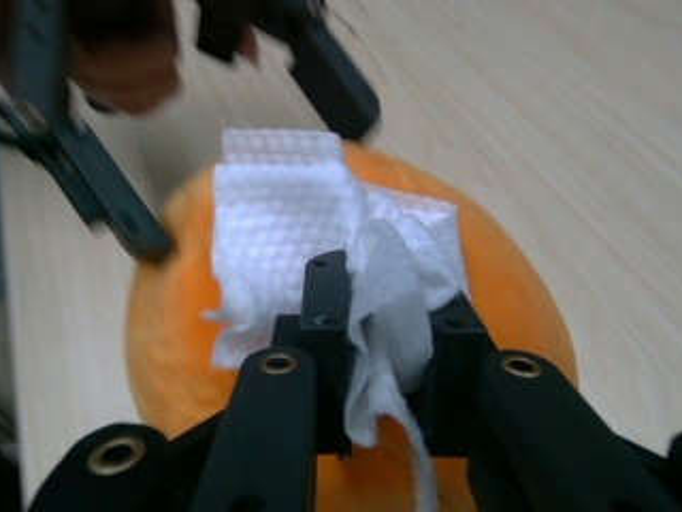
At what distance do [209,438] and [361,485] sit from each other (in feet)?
0.114

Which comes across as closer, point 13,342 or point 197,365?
point 197,365

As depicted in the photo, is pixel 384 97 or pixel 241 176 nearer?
pixel 241 176

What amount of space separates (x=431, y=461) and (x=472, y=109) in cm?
27.4

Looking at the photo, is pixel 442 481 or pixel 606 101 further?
pixel 606 101

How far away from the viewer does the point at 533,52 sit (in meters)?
0.350

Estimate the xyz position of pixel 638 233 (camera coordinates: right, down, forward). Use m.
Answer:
(0.158, -0.012, 0.250)

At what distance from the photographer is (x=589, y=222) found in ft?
0.833

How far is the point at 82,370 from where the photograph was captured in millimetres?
200

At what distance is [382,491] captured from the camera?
8.6cm

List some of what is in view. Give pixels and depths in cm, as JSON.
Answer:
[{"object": "crumpled white wipe", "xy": [388, 295], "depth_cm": 7.7}]

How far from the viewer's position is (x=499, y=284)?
109 mm

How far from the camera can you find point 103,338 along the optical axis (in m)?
0.209

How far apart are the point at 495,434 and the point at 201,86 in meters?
0.316

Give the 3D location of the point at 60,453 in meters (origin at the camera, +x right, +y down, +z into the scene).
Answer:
(-0.112, 0.079, 0.180)

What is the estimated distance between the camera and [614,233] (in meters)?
0.250

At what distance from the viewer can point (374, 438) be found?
78 mm

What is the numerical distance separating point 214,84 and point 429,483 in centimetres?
30.7
